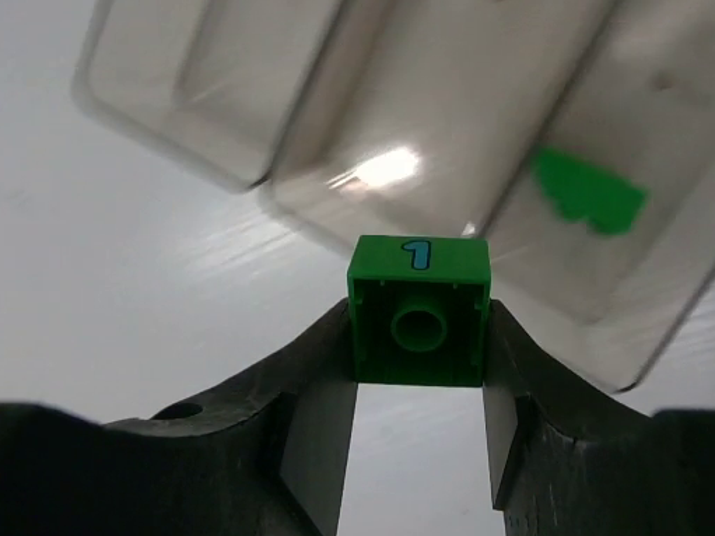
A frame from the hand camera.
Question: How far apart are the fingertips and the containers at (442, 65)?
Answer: 13.6 centimetres

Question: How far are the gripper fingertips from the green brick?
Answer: 2.7 centimetres

